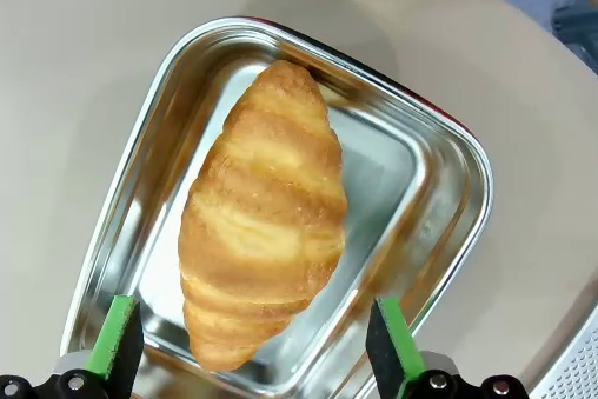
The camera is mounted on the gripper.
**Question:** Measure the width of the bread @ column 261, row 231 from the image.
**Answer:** 6.3 cm

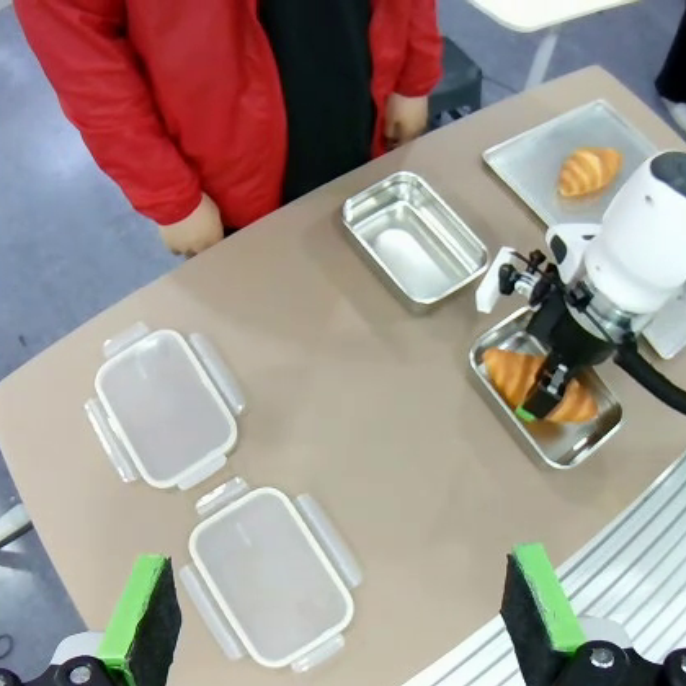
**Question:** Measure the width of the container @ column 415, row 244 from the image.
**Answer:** 18.1 cm

